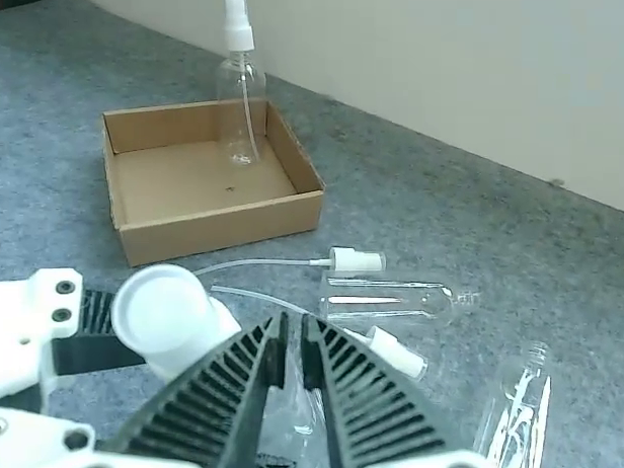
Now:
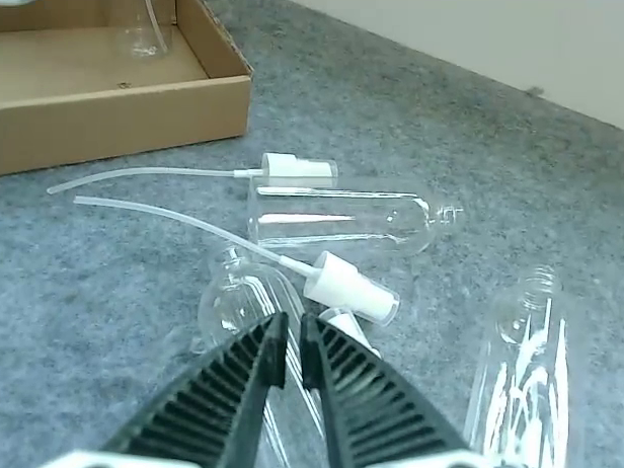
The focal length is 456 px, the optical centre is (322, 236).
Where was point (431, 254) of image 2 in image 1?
[455, 327]
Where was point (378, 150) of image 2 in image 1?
[418, 239]
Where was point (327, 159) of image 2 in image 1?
[378, 249]
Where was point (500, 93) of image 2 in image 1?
[525, 185]
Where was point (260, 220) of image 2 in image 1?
[329, 300]
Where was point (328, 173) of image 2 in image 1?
[379, 264]
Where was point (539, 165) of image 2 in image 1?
[553, 251]
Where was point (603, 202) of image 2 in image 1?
[606, 284]
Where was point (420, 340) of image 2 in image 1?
[443, 394]
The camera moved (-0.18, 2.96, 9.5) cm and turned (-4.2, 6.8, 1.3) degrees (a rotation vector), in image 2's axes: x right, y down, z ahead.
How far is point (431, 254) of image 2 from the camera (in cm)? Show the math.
Match in image 1: (455, 327)
Lens distortion: small
With the camera's turn undone = (455, 327) rotated by (4.2, -6.8, -1.3) degrees = (398, 288)
Shift in y = 288 - 254 = 34 px
Pixels from centre = 288 - 236 = 52 px
Depth = (focal length * move down - pixels from centre * move ahead) / shift = (456 * 2.96 - 52 * 9.5) / 34 = (1349.76 - 494) / 34 = 855.76 / 34 = 25.2 cm
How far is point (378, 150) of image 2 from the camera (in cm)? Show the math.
Match in image 1: (418, 239)
Lens distortion: small
With the camera's turn undone = (418, 239) rotated by (4.2, -6.8, -1.3) degrees = (362, 204)
Shift in y = 204 - 150 = 54 px
Pixels from centre = 204 - 236 = -32 px
Depth = (focal length * move down - pixels from centre * move ahead) / shift = (456 * 2.96 - (-32) * 9.5) / 54 = (1349.76 - (-304)) / 54 = 1653.76 / 54 = 30.6 cm
